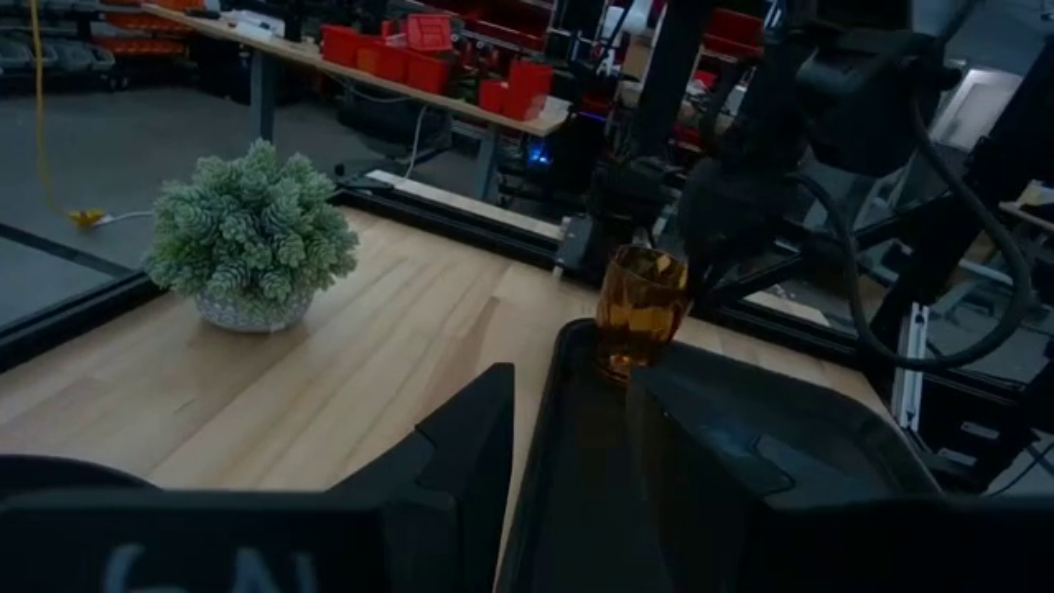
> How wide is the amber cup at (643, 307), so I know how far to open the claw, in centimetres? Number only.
7.3
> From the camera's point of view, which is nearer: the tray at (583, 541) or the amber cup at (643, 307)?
tray
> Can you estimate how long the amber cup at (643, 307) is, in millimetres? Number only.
128
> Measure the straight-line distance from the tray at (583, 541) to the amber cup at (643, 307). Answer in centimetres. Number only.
21.0
